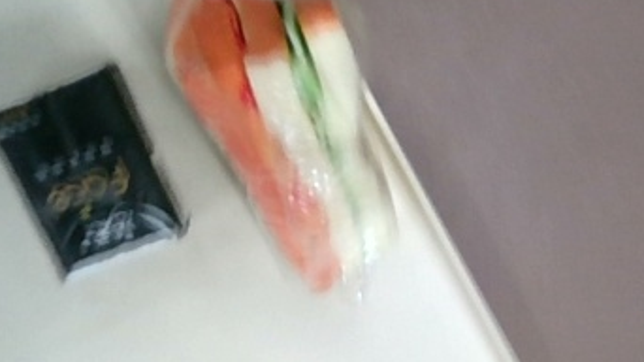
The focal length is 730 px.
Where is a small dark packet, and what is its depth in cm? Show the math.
Location: (74, 144)
Edges: (49, 90), (120, 251)
Size in the image = sqrt((120 - 49)^2 + (251 - 90)^2) = 176 px
Physical size ≈ 6.7 cm
Distance from the camera = focal length * physical size / size in the image = 730 * 6.7 / 176 = 27.8 cm
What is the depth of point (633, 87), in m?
0.325
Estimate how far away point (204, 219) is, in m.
0.318
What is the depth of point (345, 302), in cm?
33.0
